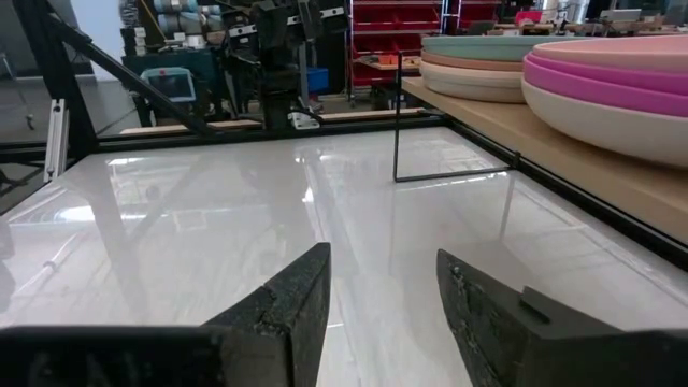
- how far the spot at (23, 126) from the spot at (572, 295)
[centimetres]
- 467.6 centimetres
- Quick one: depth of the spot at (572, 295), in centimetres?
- 30.0 centimetres
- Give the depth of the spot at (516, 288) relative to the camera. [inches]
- 12.1 inches
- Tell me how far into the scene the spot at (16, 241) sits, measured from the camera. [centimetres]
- 38.5 centimetres
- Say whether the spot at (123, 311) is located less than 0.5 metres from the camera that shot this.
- yes
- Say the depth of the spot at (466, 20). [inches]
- 162.6 inches
